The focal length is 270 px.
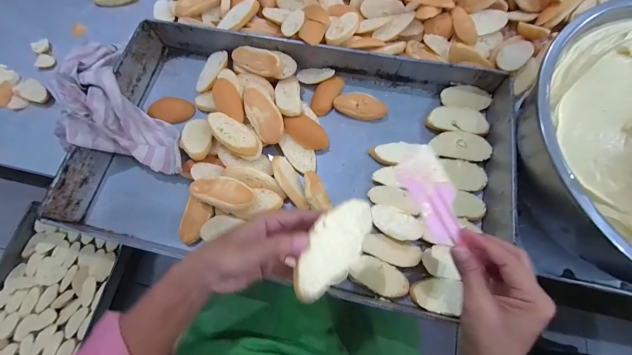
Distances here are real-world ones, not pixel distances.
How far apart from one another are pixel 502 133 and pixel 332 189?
0.868 feet

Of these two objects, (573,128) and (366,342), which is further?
(366,342)

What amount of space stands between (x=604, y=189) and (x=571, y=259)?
0.476 feet

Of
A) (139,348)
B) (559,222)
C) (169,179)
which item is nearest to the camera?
(139,348)

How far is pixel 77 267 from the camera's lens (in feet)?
2.866

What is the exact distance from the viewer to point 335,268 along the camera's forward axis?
0.239 m

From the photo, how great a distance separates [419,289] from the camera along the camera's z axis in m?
0.359

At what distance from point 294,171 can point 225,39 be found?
280 mm

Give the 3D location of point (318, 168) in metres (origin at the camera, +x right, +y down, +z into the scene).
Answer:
(0.004, -0.014, 0.430)

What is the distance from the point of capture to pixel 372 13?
0.512 metres

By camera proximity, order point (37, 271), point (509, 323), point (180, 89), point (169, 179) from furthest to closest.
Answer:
point (37, 271) → point (180, 89) → point (169, 179) → point (509, 323)

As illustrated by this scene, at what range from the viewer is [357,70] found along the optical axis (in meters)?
0.469

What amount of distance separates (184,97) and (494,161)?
0.559 meters

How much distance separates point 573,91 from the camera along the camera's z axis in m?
0.304

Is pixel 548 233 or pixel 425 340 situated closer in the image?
pixel 548 233

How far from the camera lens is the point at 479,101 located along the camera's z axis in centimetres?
44.6

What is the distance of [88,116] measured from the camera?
1.303ft

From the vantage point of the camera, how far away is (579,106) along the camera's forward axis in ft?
0.965

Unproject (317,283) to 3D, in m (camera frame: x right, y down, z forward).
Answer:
(0.001, 0.092, 0.235)

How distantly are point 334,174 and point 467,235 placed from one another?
0.221 meters

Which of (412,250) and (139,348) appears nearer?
(139,348)

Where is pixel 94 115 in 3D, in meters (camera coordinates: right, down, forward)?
(-0.333, -0.093, 0.405)

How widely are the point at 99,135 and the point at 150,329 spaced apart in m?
0.316
